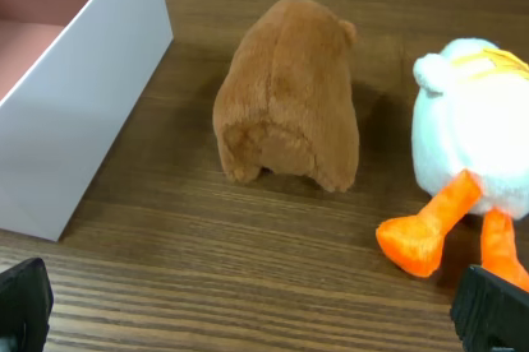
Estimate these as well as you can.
Would a person carrying the plush duck @ (511, 134) over to the brown plush @ (284, 121) have to move it toward the right or the left side of the photo? Answer: left
Moving forward 0.09 m, would the gripper's fingertips go farther than the brown plush @ (284, 121)? Answer: no
